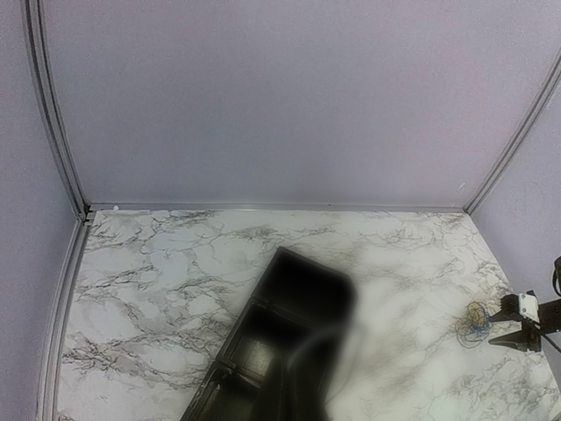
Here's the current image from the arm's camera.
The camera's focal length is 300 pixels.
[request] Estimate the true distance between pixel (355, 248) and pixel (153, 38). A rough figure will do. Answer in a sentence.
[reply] The 3D distance between pixel (355, 248) and pixel (153, 38) comes to 0.61 m.
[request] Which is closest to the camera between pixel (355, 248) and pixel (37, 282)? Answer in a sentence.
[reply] Pixel (355, 248) and pixel (37, 282) differ in depth, and the closer of them is pixel (37, 282).
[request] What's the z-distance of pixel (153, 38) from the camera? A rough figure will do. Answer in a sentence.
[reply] Pixel (153, 38) is at a depth of 0.41 m.
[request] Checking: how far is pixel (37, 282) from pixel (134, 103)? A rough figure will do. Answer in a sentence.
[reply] Measured point to point, pixel (37, 282) and pixel (134, 103) are 0.40 m apart.
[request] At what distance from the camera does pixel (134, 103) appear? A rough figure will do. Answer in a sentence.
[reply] The depth at pixel (134, 103) is 0.49 m.
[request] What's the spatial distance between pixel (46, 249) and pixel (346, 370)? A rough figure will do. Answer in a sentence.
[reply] The distance from pixel (46, 249) to pixel (346, 370) is 0.63 m.
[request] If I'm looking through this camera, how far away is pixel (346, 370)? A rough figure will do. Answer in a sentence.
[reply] The photo places pixel (346, 370) at a depth of 0.47 m.
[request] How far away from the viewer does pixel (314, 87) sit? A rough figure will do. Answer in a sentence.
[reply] Relative to the camera, pixel (314, 87) sits at a depth of 0.54 m.
